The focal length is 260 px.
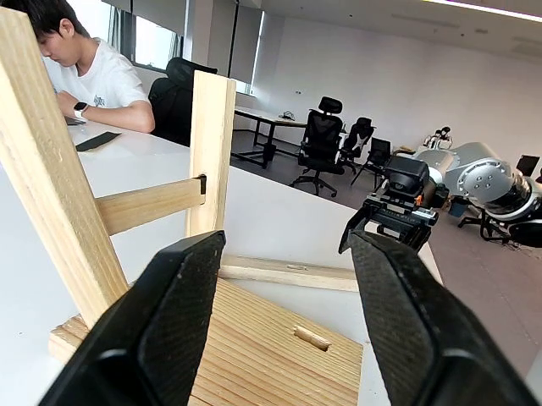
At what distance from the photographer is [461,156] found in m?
0.331

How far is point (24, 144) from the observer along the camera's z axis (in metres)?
0.111

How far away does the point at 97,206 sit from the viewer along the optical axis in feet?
0.469

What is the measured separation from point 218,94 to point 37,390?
0.864 ft

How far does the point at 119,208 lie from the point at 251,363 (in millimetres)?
154

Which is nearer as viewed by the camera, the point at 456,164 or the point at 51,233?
the point at 51,233

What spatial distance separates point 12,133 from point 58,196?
3.1 cm

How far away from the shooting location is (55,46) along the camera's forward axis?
827mm

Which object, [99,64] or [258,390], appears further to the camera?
[99,64]

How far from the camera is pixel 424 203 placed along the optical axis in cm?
29.4

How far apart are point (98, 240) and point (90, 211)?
0.018 m

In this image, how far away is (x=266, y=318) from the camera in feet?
0.840

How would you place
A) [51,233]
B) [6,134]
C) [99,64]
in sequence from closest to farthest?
[6,134] < [51,233] < [99,64]

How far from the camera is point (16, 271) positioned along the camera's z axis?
0.260 m

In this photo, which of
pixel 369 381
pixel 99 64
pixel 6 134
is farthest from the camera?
pixel 99 64

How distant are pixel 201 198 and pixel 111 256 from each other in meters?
0.105

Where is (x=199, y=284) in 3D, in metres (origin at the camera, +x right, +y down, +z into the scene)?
(-0.024, 0.019, 0.076)

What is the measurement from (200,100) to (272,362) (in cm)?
23.9

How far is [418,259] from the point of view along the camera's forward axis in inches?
2.75

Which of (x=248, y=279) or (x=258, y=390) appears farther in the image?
(x=248, y=279)

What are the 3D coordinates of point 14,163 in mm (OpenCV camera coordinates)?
(-124, -26, 119)

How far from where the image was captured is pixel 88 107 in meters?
0.886

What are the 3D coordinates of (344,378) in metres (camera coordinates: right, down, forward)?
(0.054, 0.135, 0.219)
